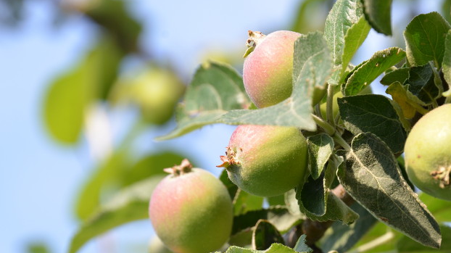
**From this vantage point, how far off is the green leaf located at 272,114? In meters, please.**
0.420

**From the image, estimate how long the green leaf located at 272,114 really is. In meters, please.**
0.066

